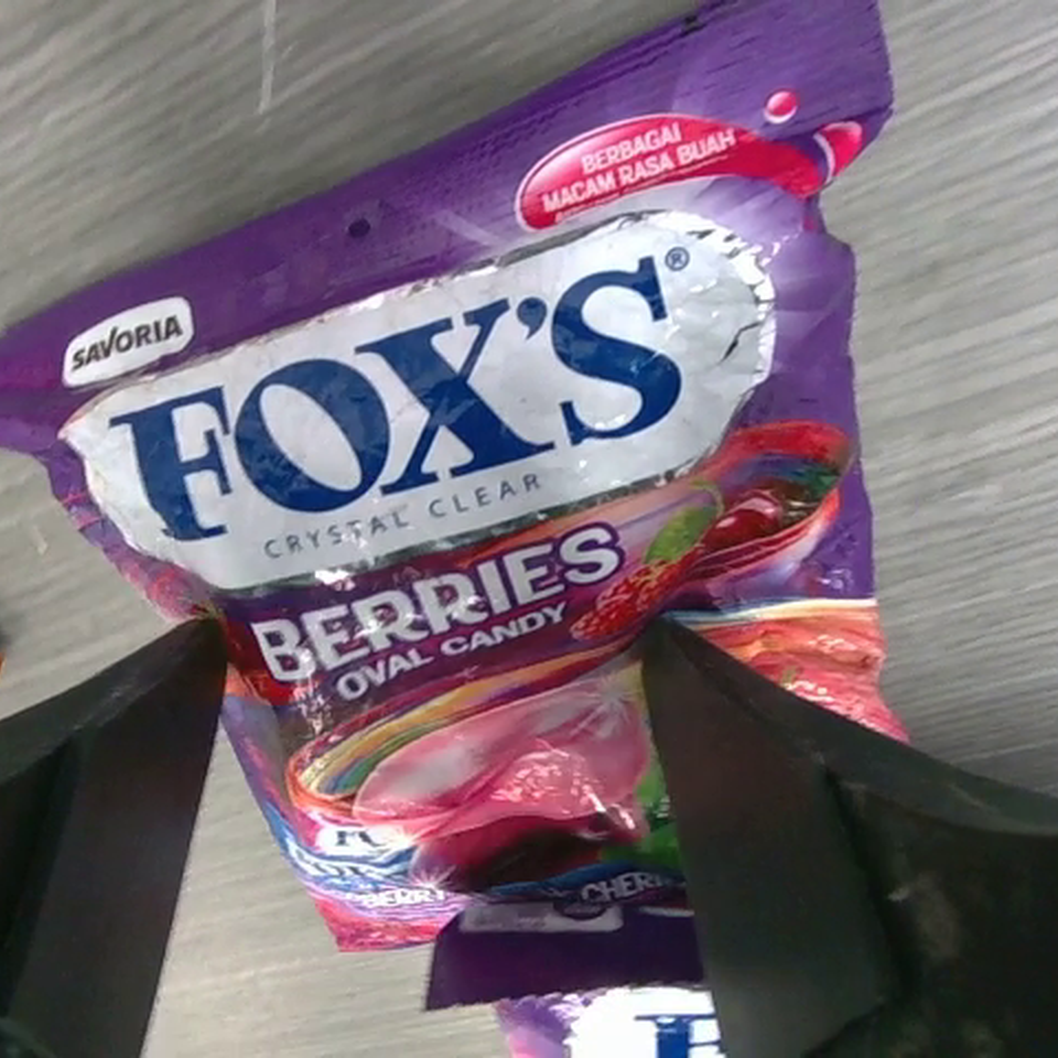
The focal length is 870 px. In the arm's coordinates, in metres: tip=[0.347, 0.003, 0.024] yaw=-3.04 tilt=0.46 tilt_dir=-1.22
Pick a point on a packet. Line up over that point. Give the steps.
Packet: pixel (503, 402)
Where the gripper would land: (431, 642)
Gap right in the image: about 0.013 m
Gap up in the image: about 0.048 m
Image right, in the arm's axes = (cos(yaw), sin(yaw)) = (cos(-3.04), sin(-3.04)) = (-0.995, -0.101)
Image up, in the arm's axes = (-sin(yaw), cos(yaw)) = (0.101, -0.995)
Move = gap right * image right + gap up * image up = 0.013 * (-0.995, -0.101) + 0.048 * (0.101, -0.995) = (-0.008, -0.049) m
Target = tip + move = (0.347, 0.003) + (-0.008, -0.049) = (0.339, -0.046) m
Length of the move = sqrt((-0.008)^2 + (-0.049)^2) = 0.050 m
Lined up before moving (within 0.02 m)? 0.050 >= 0.02, so no
